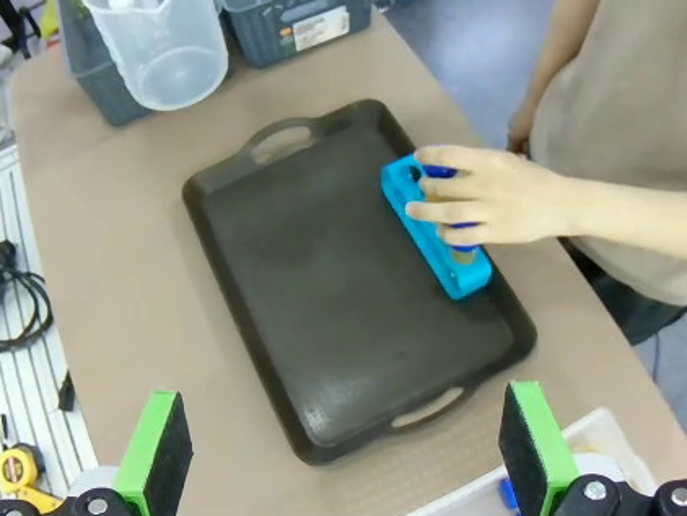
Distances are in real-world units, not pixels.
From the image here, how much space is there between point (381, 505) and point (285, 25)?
0.62 metres

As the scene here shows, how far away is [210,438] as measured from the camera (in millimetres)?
618

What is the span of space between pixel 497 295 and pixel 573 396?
0.14m

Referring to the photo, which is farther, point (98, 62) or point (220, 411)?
point (98, 62)

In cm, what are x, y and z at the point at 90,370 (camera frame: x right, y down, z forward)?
(-30.4, 13.7, 66.2)

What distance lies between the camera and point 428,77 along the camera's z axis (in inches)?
31.60

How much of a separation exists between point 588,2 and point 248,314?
56.3 centimetres

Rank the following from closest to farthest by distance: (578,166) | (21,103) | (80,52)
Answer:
(578,166), (80,52), (21,103)

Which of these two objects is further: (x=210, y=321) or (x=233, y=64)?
(x=233, y=64)

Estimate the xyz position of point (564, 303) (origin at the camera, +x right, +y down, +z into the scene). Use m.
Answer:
(0.254, 0.054, 0.651)

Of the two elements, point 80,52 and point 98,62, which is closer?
point 80,52

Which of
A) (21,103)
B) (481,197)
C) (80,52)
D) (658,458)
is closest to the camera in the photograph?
(481,197)

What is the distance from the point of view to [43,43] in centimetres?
189.8

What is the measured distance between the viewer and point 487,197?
492mm

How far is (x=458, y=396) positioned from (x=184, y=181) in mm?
418

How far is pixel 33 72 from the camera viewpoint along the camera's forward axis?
34.54 inches

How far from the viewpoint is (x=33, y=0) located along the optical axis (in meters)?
2.27

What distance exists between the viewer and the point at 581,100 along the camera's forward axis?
0.64 metres

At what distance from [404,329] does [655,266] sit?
0.33 m

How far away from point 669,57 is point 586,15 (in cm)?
21.9

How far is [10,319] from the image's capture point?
2.771 ft

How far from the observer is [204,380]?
2.123 feet

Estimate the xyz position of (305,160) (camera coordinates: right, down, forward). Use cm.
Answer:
(-4.9, -12.5, 75.4)
